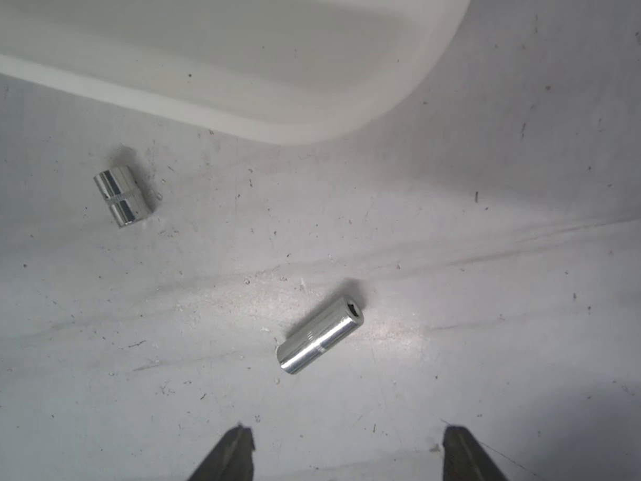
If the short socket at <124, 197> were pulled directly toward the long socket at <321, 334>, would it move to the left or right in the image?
right

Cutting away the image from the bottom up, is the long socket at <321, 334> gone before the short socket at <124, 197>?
yes

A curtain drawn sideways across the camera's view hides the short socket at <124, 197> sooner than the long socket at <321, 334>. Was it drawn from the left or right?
left

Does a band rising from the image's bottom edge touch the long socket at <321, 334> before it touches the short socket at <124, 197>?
yes

